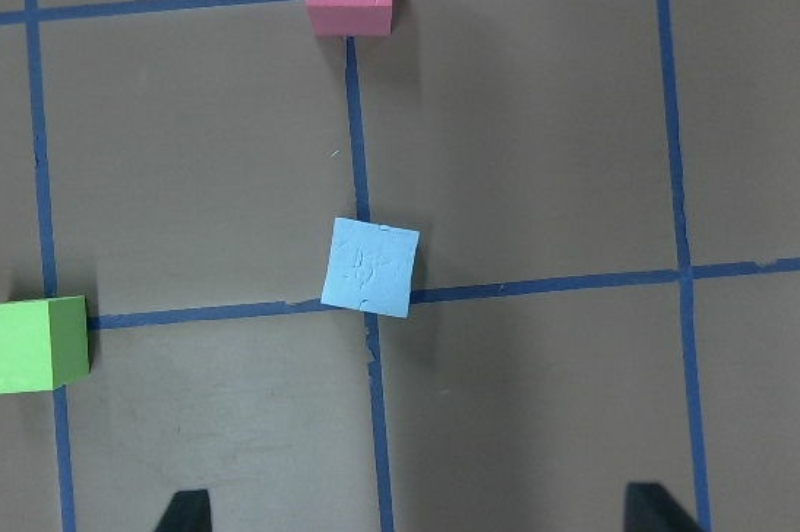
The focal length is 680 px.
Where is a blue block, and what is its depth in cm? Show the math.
Pixel: (372, 259)
Edge pixels: (363, 309), (378, 226)
Size in pixels = √((378 - 363)² + (309 - 226)²) = 84 px
Real size ≈ 5.7 cm
Depth = focal length × real size / size in pixels = 680 × 5.7 / 84 = 46.1 cm
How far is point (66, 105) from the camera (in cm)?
51.5
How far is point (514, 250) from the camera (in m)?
0.513
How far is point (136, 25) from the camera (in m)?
0.517
